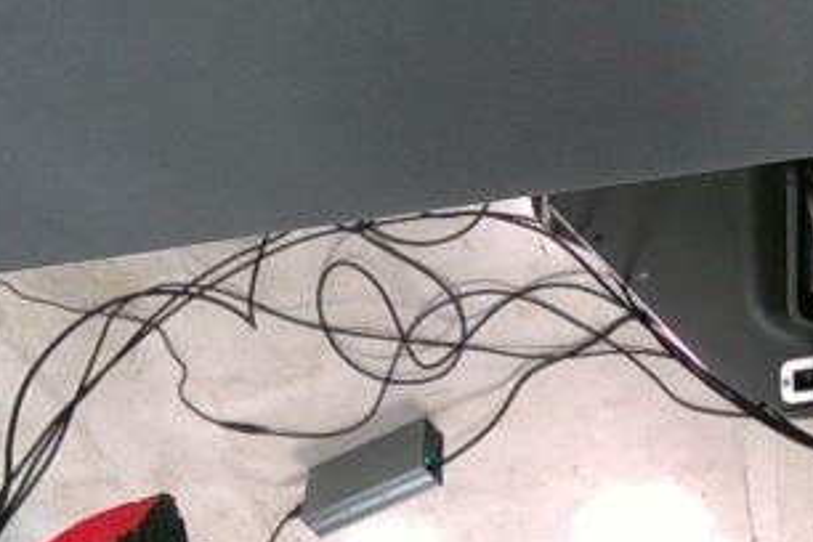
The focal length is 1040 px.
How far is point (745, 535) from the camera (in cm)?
161.6
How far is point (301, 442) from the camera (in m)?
1.446
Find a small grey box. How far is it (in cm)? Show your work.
Location: (399, 466)
Edge pixels: (300, 508), (442, 446)
Apparent size = √((442 − 300)² + (508 − 446)²) = 155 px
Physical size ≈ 21.5 cm
Distance from the camera = focal length × physical size / apparent size = 1040 × 21.5 / 155 = 144.3 cm
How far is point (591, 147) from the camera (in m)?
0.233
